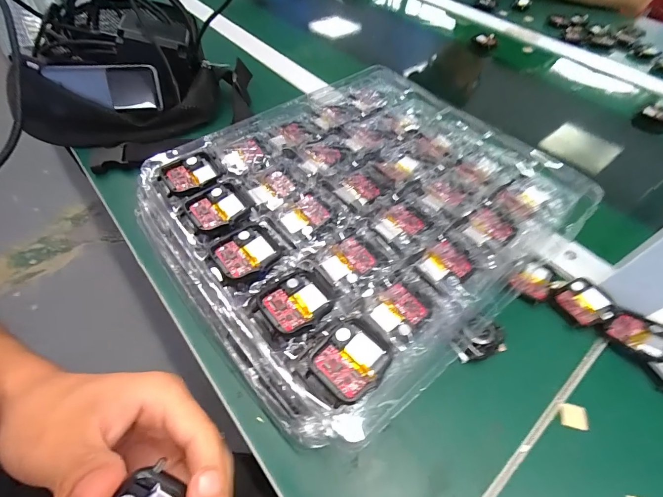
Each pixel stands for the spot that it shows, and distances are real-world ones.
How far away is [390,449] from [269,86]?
1.571 ft

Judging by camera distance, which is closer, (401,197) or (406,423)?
(406,423)

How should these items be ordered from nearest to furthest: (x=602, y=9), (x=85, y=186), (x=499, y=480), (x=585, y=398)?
(x=499, y=480) < (x=585, y=398) < (x=602, y=9) < (x=85, y=186)

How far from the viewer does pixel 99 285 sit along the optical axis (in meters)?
1.124

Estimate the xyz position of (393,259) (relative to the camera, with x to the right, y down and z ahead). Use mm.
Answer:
(45, 8, 245)

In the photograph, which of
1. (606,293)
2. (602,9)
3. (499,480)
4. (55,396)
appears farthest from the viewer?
(602,9)

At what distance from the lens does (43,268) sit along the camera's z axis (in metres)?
1.103

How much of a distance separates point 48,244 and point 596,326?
4.901ft

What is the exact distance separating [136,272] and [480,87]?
1336mm

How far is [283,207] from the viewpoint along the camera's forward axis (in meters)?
0.267

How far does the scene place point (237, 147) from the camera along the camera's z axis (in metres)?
0.307

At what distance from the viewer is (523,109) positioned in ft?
4.055

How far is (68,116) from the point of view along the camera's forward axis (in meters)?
0.388

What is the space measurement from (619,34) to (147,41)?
81.6cm

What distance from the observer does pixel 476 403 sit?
0.247m

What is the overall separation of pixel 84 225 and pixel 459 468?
1440 millimetres

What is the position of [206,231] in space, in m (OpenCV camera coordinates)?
(-0.091, -0.012, 0.242)

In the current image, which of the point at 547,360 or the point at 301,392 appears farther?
the point at 547,360

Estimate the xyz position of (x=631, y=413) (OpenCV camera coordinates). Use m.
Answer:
(0.221, 0.122, 0.246)

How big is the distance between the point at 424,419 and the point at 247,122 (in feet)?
0.961

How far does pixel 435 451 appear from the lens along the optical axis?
22.7 centimetres

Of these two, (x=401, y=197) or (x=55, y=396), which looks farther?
(x=401, y=197)

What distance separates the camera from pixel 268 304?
0.698 feet
